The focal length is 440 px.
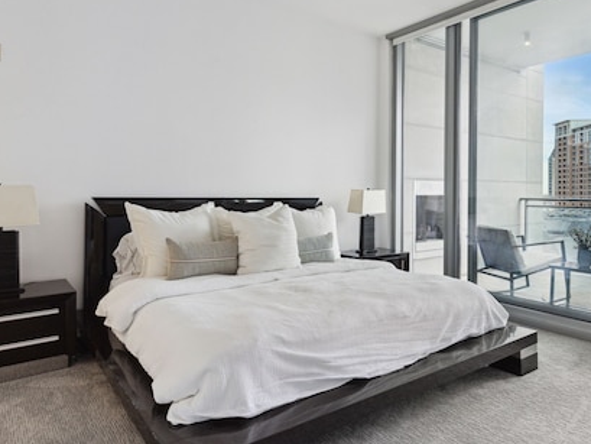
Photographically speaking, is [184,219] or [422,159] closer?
[184,219]

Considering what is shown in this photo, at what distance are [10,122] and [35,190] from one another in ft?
1.57

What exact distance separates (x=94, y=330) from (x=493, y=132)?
3.59m

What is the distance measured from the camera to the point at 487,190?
13.3 ft

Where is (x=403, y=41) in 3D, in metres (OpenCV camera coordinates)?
(1.17, -1.95, 4.67)

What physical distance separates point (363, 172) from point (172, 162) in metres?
2.16

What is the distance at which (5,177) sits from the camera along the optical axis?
114 inches

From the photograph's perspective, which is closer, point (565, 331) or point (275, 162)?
point (565, 331)

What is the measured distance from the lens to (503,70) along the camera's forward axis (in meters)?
3.90

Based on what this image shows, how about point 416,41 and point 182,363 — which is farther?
point 416,41

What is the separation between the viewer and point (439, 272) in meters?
4.46

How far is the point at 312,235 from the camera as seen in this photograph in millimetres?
3509

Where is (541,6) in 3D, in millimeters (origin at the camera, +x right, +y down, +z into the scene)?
(2043, -1793, 3594)

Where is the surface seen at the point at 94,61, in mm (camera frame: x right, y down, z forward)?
(-1457, -1168, 3157)

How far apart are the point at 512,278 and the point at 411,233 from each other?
1.16 metres

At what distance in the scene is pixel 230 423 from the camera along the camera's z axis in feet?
5.55

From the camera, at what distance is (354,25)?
14.8ft

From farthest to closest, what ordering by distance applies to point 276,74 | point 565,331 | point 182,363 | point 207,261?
1. point 276,74
2. point 565,331
3. point 207,261
4. point 182,363

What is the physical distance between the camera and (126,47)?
10.8 feet

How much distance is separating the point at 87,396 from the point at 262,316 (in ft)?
3.90

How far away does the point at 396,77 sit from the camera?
4.77m

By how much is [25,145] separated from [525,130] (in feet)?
12.7

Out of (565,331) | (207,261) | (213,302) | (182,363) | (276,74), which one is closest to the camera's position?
(182,363)
